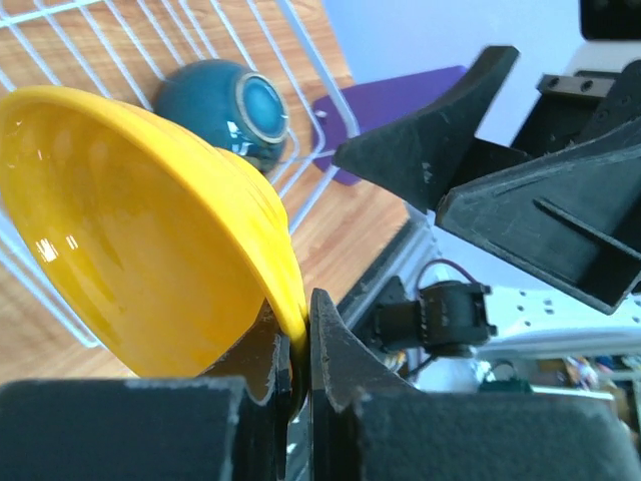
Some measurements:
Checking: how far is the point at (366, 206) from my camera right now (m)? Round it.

0.65 m

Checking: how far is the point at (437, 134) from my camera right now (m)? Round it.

0.24 m

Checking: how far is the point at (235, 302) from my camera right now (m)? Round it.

0.16 m

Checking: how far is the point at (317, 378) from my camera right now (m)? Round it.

0.07 m

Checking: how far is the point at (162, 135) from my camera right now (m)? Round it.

0.10 m

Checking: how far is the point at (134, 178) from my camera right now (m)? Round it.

0.15 m

